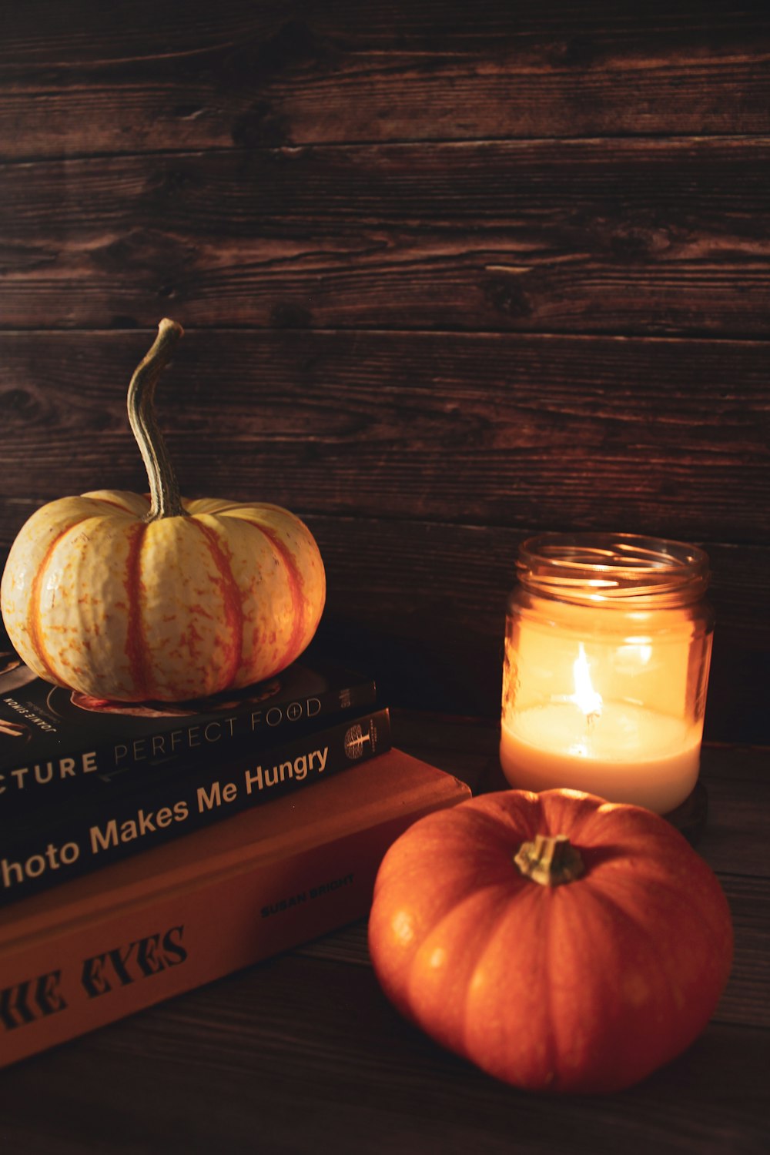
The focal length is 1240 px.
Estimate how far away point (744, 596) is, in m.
0.539
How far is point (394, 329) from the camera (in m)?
0.552
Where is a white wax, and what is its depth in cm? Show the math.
Pixel: (601, 752)
Edge pixels: (500, 741), (698, 764)
Apparent span = √((698 - 500)² + (764 - 741)²) = 199 px
Actual span ≈ 7.5 cm
Depth = focal length × actual span / apparent span = 1240 × 7.5 / 199 = 46.7 cm
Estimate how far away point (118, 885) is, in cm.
38.3
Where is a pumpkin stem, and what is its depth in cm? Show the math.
Pixel: (149, 424)
Edge pixels: (159, 519), (161, 323)
Apparent span = √((161 - 159)² + (519 - 323)²) = 196 px
Actual span ≈ 7.2 cm
Depth = focal length × actual span / apparent span = 1240 × 7.2 / 196 = 45.6 cm
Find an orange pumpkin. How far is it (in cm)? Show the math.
Pixel: (553, 935)
Edge pixels: (373, 901), (726, 974)
Apparent span = √((726 - 373)² + (974 - 901)²) = 360 px
Actual span ≈ 10.2 cm
Depth = focal length × actual span / apparent span = 1240 × 10.2 / 360 = 35.1 cm
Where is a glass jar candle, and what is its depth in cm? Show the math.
Pixel: (606, 667)
Edge pixels: (604, 797), (610, 533)
Apparent span = √((610 - 604)² + (797 - 533)²) = 264 px
Actual span ≈ 10.0 cm
Depth = focal length × actual span / apparent span = 1240 × 10.0 / 264 = 47.0 cm
